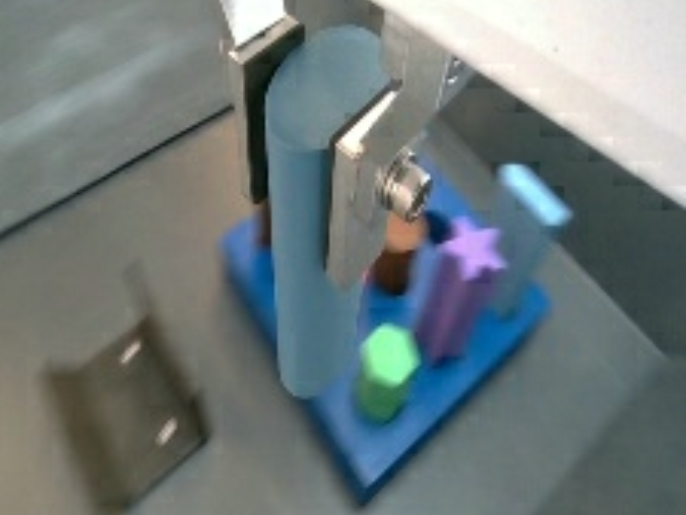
To help a person at the camera spot the fixture, should I tell them it's left or right of the green peg seen at 388,373?
A. left
B. right
A

Which direction would be a mistaken instruction for sliding from the fixture over to the green peg seen at 388,373 in this image, left or right?
A. right
B. left
B

Printing this photo line by line beginning at the top, would the green peg seen at 388,373 start printing later than the purple star peg seen at 464,263?
A. no
B. yes
B

Suppose the image is mirrored top-to-bottom; is the fixture then positioned higher in it than the purple star peg seen at 464,263?
A. yes
B. no
A

